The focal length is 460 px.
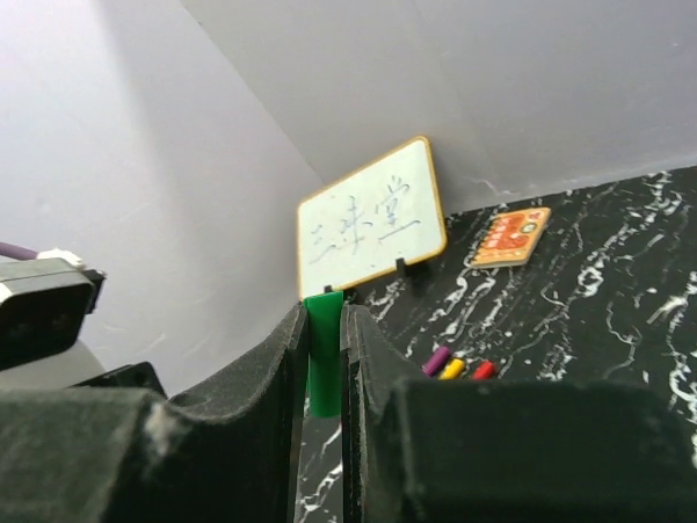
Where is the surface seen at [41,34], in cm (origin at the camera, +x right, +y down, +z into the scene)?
(-47.9, -35.5, 70.8)

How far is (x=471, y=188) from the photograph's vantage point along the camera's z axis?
2.443 feet

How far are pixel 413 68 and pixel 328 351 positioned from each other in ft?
2.00

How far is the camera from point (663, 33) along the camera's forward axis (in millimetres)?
455

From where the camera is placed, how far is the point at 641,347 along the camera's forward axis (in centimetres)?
36.7

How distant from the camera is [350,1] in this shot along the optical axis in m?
0.65

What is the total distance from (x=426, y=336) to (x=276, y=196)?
487 mm

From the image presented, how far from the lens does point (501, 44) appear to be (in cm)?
56.2

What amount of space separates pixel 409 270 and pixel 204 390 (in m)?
0.63

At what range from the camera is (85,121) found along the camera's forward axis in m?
0.73

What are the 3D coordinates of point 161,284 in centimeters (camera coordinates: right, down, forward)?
(-32.1, 4.0, 78.4)

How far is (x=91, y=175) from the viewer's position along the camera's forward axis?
73.4 centimetres

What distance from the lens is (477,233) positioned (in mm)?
673

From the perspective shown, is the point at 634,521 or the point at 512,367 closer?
the point at 634,521

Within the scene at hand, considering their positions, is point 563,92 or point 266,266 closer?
point 563,92

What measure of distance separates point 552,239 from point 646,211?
102 millimetres

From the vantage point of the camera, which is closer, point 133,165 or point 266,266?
point 133,165

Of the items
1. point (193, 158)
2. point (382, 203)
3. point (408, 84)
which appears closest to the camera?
point (408, 84)

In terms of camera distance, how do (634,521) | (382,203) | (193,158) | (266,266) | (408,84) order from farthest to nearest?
(266,266)
(193,158)
(382,203)
(408,84)
(634,521)

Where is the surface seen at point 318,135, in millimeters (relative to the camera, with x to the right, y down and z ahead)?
(-58, -246, 890)

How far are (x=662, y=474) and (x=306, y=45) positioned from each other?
81.6 cm

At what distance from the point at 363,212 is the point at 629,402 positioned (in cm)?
74.4

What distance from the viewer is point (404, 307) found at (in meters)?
0.64
